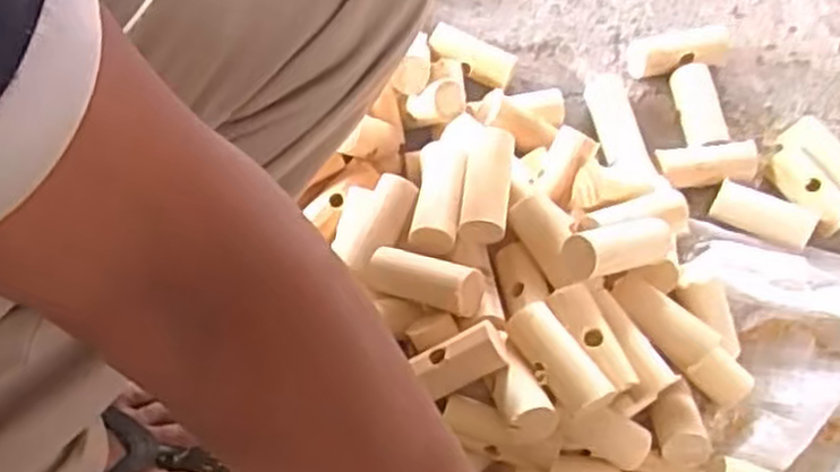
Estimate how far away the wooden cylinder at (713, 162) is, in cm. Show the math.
Endpoints: (660, 170), (760, 160)
Actual size: about 8.0 cm
Size in pixels = sqrt((760 - 660)^2 + (170 - 160)^2) = 100 px
Focal length: about 830 px
Distance = focal length * actual size / size in pixels = 830 * 8.0 / 100 = 66.4 cm
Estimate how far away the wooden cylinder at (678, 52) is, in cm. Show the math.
Endpoints: (625, 62), (732, 41)
Actual size: about 9.2 cm
Size in pixels = sqrt((732 - 625)^2 + (62 - 41)^2) = 109 px
Distance = focal length * actual size / size in pixels = 830 * 9.2 / 109 = 70.1 cm
